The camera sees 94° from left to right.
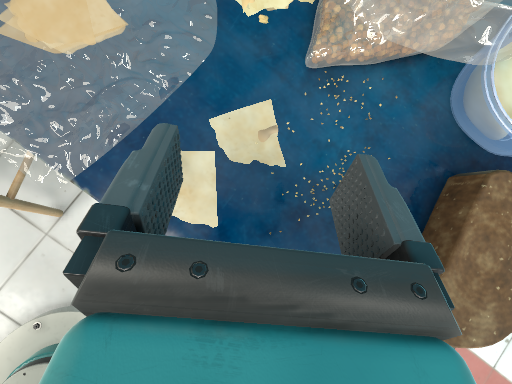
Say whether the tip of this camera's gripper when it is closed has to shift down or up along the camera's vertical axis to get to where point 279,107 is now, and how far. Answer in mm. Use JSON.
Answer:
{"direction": "up", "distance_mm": 66}

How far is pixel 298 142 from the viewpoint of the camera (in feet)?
0.739

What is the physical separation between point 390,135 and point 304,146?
0.087 metres

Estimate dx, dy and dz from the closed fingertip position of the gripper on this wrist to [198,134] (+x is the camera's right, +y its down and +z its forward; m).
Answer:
(-0.056, -0.038, 0.085)

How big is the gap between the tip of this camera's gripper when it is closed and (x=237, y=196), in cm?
9.1

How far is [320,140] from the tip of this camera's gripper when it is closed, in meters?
0.118

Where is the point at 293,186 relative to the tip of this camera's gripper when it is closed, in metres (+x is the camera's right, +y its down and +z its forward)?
(0.030, 0.008, 0.093)

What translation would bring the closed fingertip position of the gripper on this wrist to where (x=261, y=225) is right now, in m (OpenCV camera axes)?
(0.001, 0.044, 0.089)

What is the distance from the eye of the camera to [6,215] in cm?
84.8

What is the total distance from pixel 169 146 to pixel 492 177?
10.01 inches

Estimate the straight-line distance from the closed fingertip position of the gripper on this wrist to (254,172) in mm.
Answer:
90

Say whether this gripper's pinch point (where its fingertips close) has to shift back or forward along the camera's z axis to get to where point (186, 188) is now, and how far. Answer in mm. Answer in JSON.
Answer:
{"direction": "forward", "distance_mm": 82}

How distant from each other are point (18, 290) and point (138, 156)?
114.8cm

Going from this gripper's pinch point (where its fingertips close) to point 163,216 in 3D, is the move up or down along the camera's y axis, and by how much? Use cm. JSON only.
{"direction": "down", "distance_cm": 2.4}

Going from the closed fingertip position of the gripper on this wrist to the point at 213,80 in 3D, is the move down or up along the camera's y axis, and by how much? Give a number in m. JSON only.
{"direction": "up", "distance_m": 0.088}

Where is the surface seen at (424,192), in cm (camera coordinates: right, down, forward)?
(16.6, 0.0, 23.8)

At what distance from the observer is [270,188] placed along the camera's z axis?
0.221 m

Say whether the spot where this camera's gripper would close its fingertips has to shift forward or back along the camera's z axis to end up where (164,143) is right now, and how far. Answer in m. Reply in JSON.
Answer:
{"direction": "back", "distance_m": 0.029}

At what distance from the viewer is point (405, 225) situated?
92mm

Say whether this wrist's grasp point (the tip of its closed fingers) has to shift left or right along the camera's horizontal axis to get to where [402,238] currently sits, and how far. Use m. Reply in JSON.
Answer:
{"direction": "right", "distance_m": 0.049}
